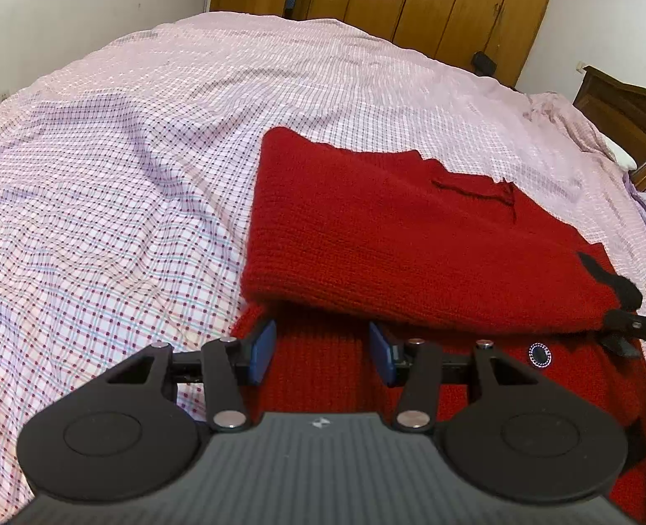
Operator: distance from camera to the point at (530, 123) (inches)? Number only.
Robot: 29.9
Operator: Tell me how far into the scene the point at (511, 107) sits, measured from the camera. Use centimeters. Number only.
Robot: 87.2
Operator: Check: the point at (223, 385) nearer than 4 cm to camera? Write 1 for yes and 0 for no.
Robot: 0
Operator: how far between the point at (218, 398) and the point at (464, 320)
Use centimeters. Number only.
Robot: 14.0
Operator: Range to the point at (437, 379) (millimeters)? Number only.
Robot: 79
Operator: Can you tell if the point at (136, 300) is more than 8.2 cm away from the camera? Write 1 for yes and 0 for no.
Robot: 1
